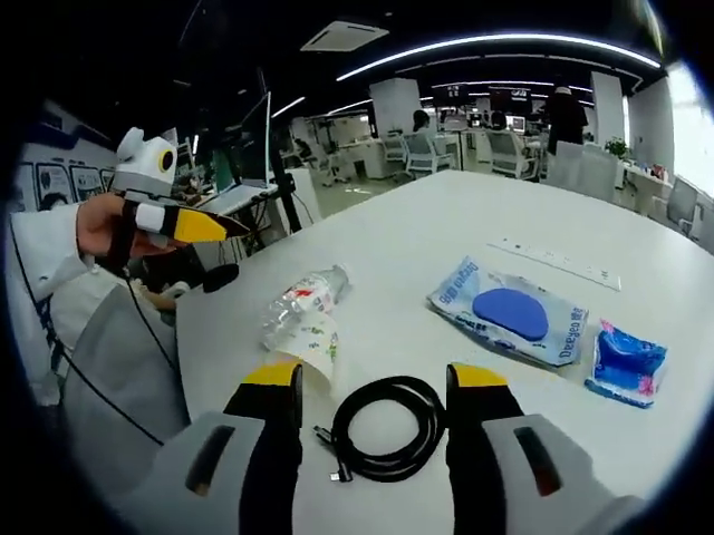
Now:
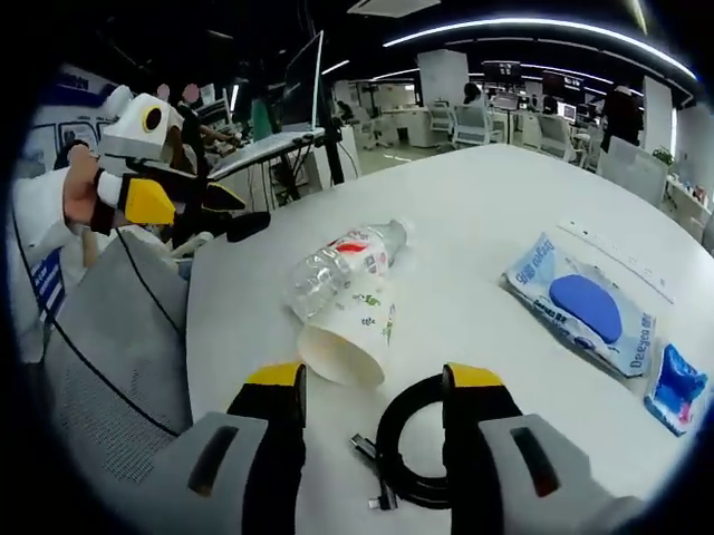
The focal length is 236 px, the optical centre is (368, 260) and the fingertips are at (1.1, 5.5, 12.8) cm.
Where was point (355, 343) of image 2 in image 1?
[304, 360]
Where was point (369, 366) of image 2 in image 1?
[319, 378]
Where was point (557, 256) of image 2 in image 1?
[481, 275]
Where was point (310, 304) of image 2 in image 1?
[276, 338]
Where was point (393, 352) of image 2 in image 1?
[337, 367]
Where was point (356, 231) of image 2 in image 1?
[306, 278]
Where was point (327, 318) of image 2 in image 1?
[285, 345]
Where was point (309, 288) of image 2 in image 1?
[274, 326]
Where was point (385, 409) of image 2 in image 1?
[338, 407]
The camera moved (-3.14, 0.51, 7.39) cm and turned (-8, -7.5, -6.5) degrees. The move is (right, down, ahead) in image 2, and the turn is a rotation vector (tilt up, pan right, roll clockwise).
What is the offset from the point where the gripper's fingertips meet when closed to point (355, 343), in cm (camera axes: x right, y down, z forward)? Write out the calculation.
Match in image 1: (304, 360)
Lens distortion: too large to triangulate
Depth by eye ≈ 13.6 cm
Right of the camera ≈ -0.8 cm
Down from the camera ≈ 5.0 cm
From the fingertips = (right, down, depth) − fingertips = (-0.8, 5.0, 13.6) − (1.1, 5.5, 12.8) = (-1.9, -0.5, 0.8) cm
Would closing now pinch that exact spot? maybe
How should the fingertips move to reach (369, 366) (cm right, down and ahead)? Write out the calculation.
Match in image 1: (319, 378)
Lens distortion: too large to triangulate
Depth by eye ≈ 15.3 cm
Right of the camera ≈ 0.1 cm
Down from the camera ≈ 7.4 cm
From the fingertips = (right, down, depth) − fingertips = (0.1, 7.4, 15.3) − (1.1, 5.5, 12.8) = (-1.0, 1.9, 2.5) cm
Would closing now pinch that exact spot? no
